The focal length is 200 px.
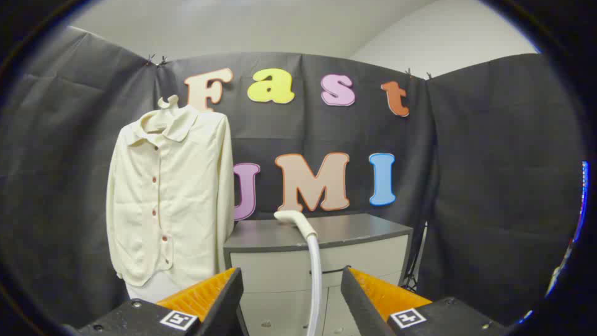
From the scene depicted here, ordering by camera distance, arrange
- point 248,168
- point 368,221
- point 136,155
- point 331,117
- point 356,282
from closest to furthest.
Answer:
point 356,282
point 136,155
point 368,221
point 248,168
point 331,117

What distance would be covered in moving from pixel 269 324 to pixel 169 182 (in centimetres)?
56.7

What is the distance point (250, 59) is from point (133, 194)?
93.9 cm

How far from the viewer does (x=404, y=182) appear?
1025mm

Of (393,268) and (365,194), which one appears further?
(365,194)

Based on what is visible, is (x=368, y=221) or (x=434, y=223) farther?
(x=434, y=223)

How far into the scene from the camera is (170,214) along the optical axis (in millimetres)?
452

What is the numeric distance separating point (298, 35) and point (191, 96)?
56.21 inches

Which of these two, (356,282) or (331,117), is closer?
(356,282)

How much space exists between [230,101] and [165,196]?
0.638m

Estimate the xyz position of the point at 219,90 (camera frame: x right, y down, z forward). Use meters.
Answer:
(-0.385, -0.458, 0.890)

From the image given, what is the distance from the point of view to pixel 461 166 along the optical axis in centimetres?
88.5

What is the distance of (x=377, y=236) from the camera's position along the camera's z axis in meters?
0.498

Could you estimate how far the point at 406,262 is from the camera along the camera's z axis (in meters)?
0.522

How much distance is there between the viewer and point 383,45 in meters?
1.465

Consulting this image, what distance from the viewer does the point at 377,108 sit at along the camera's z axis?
3.389ft

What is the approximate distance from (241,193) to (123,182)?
545 mm

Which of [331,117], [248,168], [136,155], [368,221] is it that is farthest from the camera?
[331,117]

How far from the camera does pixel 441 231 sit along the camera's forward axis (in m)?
0.948

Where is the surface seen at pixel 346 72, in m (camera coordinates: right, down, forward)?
(0.275, -0.634, 1.027)

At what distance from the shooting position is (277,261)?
44.8 cm

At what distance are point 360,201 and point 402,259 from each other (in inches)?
19.23

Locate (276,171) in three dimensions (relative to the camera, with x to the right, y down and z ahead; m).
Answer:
(-0.100, 0.017, 0.931)
